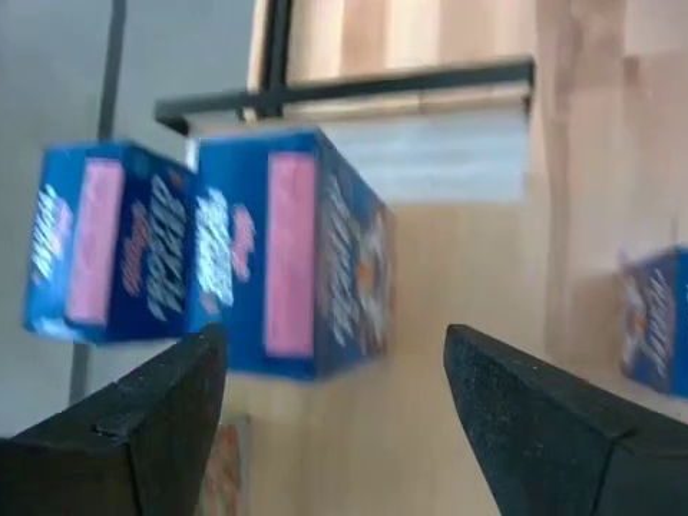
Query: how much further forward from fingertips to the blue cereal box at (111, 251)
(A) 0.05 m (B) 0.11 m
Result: A
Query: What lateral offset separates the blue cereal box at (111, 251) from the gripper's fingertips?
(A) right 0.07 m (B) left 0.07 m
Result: B
